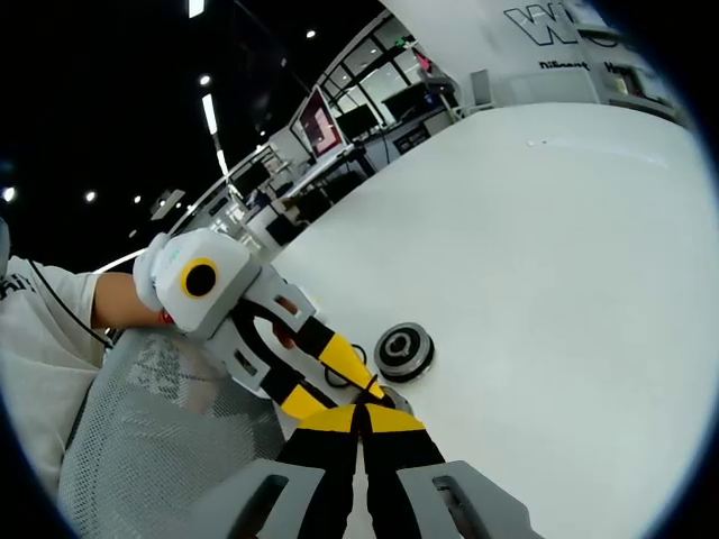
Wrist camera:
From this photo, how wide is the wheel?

0.042 m

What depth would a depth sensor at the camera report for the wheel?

0.153 m

